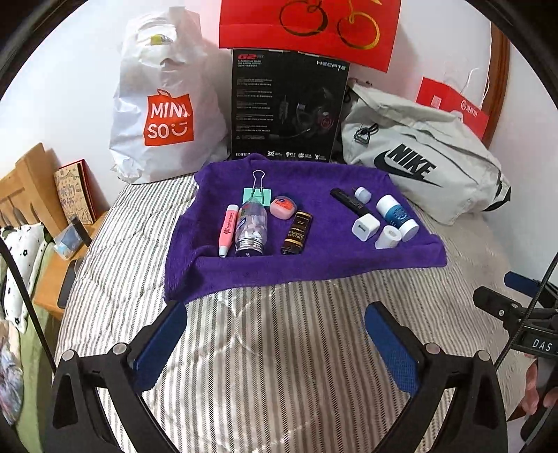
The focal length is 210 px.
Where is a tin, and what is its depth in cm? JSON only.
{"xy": [283, 207], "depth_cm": 29.1}
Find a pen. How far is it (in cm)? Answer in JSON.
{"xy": [228, 225], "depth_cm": 27.2}
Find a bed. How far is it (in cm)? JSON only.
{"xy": [279, 331], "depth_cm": 20.1}
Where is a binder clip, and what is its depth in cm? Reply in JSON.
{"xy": [257, 195], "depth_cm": 31.2}
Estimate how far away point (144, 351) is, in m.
0.063
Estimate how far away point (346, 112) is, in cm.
36.9
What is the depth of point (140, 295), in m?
0.210
